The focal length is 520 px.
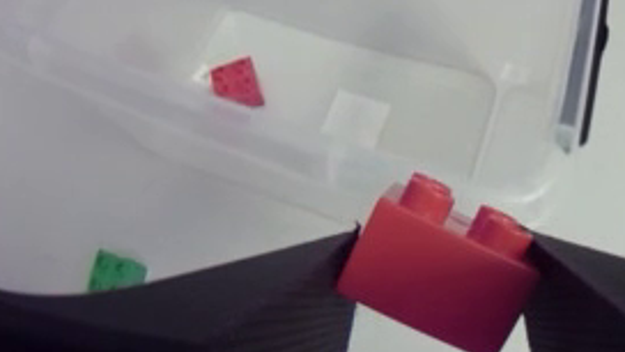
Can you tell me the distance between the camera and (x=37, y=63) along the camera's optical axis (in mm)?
201

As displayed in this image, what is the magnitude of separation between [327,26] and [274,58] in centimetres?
4.7

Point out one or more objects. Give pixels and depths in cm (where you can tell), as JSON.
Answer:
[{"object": "pink brick", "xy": [237, 81], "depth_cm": 36.9}, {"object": "red brick", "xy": [428, 256], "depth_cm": 9.1}, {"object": "clear plastic container", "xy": [587, 3]}]

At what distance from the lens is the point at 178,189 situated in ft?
1.185

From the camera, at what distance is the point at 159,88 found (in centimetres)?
17.7

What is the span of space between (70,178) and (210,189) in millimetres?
123

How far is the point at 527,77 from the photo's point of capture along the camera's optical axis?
343mm

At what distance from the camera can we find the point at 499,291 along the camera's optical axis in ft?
0.291

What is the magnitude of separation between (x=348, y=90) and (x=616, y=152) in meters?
0.196

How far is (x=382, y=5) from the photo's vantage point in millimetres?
335

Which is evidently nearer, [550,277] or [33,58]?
[550,277]

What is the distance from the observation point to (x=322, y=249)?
93mm

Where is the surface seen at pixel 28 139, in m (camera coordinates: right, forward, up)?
(-0.247, 0.402, 0.022)

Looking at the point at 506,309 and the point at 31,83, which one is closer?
the point at 506,309

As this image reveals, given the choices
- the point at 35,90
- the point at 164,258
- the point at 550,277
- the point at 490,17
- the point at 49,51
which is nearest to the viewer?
the point at 550,277

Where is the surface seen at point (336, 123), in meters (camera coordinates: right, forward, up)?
(0.016, 0.360, 0.036)

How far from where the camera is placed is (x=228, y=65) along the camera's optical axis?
1.232 ft

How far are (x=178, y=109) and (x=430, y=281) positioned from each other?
11.7 cm
